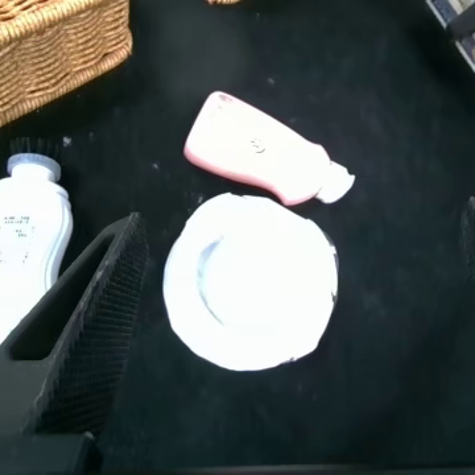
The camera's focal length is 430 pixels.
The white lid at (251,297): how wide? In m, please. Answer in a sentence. In reality, the white lid at (251,297) is 0.10 m wide.
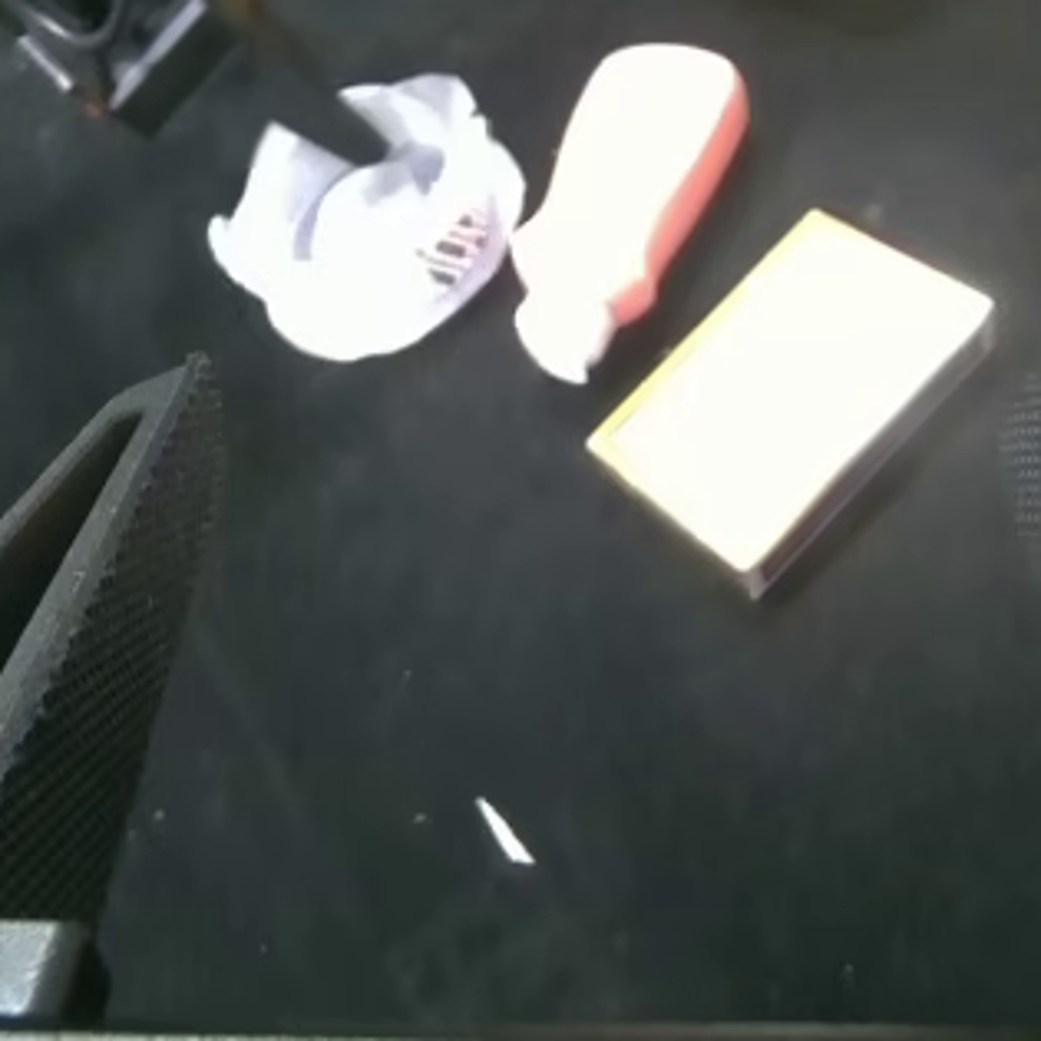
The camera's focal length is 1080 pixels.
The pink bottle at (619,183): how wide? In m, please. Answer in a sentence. In reality, the pink bottle at (619,183) is 0.05 m wide.
